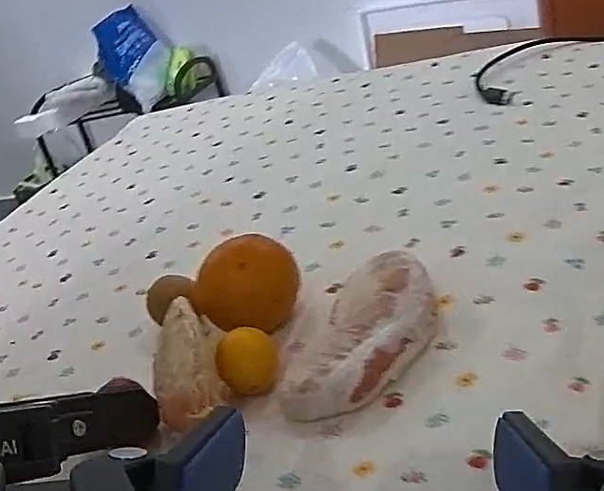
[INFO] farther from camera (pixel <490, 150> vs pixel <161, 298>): pixel <490, 150>
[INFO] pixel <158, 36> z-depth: 204.6 centimeters
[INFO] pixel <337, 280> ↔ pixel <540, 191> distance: 10.9 centimeters
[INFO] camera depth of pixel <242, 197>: 41.9 centimeters
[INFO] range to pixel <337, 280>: 31.2 centimeters
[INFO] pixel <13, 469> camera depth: 16.9 centimeters
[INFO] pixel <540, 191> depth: 32.5 centimeters
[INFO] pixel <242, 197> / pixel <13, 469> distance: 26.8 centimeters
